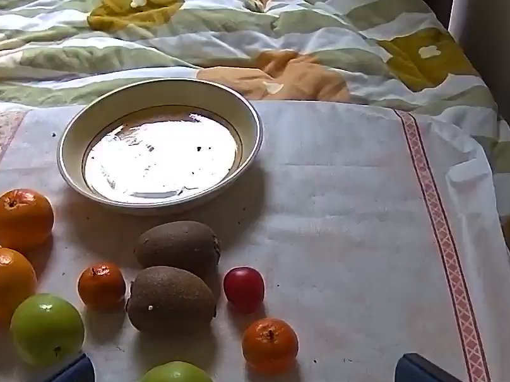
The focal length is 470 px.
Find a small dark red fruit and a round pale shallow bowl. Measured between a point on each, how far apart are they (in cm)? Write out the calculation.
Small dark red fruit: at (242, 283), depth ≈ 34.8 cm
Round pale shallow bowl: at (151, 147), depth ≈ 47.0 cm
Difference in the image plane ≈ 15.8 cm
Depth difference = 47.0 − 34.8 = 12.2 cm
Distance = √(difference in the image plane² + depth difference²) = √(15.8² + 12.2²) = 20.0 cm
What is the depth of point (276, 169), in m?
0.456
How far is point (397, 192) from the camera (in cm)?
43.6
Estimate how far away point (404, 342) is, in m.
0.340
